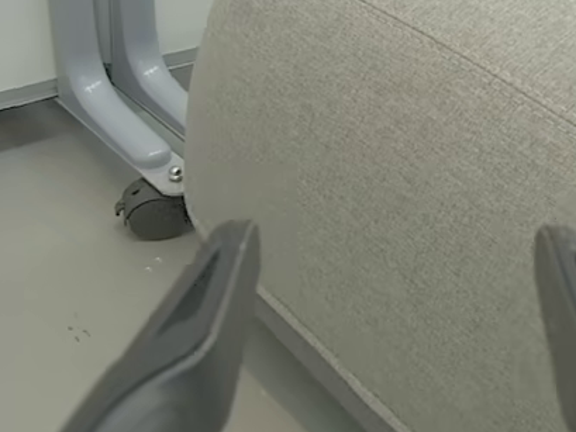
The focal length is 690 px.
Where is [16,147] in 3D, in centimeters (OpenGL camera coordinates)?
(-27.9, 7.3, -76.4)

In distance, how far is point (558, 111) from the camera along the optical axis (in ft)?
0.975

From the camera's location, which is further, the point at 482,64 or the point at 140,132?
the point at 140,132

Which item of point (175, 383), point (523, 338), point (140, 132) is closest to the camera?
point (175, 383)

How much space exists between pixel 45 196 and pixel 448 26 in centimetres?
49.2

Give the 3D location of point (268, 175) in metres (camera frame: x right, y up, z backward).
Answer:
(-0.009, 0.025, -0.425)

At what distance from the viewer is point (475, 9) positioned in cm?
34.2

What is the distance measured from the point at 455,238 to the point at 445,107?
63 millimetres

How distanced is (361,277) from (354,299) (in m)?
0.017

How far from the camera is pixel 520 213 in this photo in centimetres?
29.7

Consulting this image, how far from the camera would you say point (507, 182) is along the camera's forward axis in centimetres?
30.2

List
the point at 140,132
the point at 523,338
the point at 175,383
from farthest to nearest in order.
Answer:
the point at 140,132 > the point at 523,338 > the point at 175,383

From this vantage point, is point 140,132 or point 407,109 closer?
point 407,109

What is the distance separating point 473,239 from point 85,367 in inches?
14.32

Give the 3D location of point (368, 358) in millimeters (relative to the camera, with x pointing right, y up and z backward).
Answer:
(50, -83, -405)

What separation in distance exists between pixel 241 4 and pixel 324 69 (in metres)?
0.089

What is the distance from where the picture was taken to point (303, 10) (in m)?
0.389

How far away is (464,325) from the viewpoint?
1.090 feet

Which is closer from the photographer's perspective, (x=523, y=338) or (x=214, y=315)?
(x=214, y=315)

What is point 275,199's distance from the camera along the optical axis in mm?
427

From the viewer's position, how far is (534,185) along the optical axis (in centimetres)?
29.4

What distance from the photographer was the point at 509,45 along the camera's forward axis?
32.3 cm

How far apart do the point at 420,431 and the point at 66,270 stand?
371 mm
